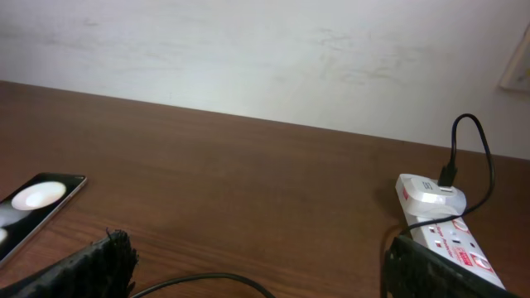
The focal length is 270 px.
**Question:** How far left or right should I steer the arm to line up with the phone?
A. left by 0.29 m B. right by 0.29 m
**Answer:** A

**Question:** Along the approach direction, how far is the phone past the fingertips?
A. 0.41 m B. 0.19 m
**Answer:** B

